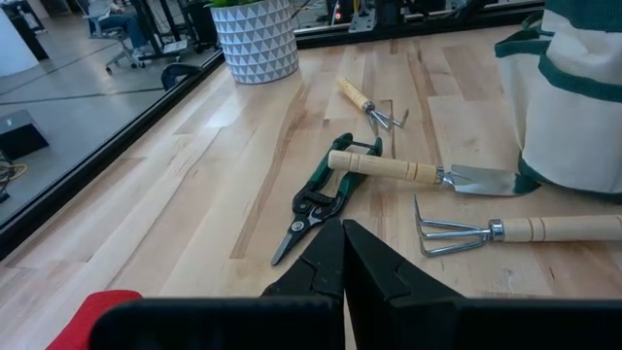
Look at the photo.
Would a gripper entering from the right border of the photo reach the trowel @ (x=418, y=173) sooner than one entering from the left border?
yes
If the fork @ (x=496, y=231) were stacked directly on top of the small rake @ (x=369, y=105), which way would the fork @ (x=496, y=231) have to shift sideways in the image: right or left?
left
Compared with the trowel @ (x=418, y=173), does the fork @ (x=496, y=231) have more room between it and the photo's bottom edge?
no
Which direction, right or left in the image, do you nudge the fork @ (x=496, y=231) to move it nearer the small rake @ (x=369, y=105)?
left
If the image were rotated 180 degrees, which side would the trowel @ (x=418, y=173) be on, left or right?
left
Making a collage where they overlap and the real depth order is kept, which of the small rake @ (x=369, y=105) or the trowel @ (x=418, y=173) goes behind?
the small rake
